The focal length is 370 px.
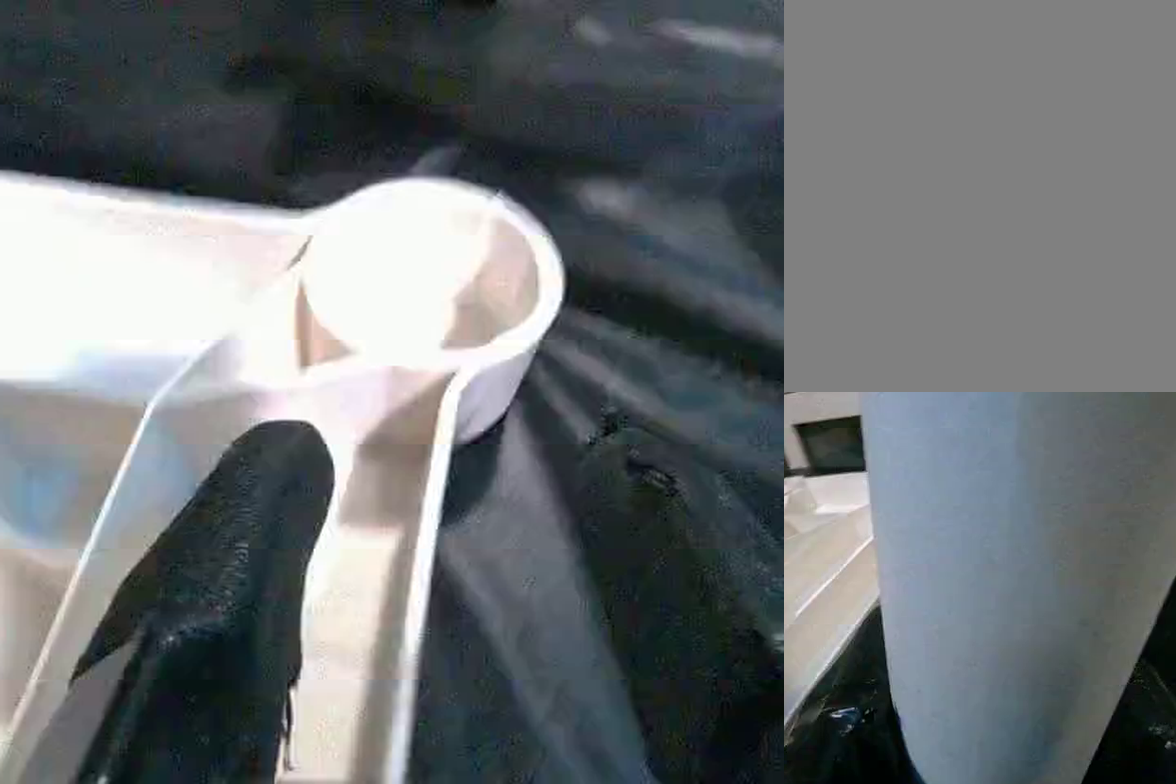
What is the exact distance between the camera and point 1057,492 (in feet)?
0.140

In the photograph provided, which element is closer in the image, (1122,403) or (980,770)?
(1122,403)

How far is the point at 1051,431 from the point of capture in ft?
0.131

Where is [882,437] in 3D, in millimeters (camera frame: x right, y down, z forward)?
(-13, -19, 48)

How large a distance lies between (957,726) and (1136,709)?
0.035 metres

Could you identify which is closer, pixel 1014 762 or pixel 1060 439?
pixel 1060 439

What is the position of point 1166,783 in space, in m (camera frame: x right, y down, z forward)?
(0.032, 0.033, 0.066)

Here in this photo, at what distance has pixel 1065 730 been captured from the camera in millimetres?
63

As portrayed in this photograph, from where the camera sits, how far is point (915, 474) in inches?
1.83

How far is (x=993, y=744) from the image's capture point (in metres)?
0.062

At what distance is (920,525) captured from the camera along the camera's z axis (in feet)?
0.161

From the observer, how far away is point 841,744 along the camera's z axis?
63 millimetres

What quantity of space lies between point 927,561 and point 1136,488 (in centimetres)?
2.7

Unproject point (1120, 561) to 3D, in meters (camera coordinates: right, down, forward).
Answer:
(0.017, -0.003, 0.048)

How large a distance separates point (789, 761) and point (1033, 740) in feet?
0.133

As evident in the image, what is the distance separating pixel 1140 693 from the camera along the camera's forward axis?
7.5 centimetres

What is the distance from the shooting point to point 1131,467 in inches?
1.66

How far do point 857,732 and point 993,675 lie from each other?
0.099 ft

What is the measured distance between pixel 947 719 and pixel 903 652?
13 millimetres
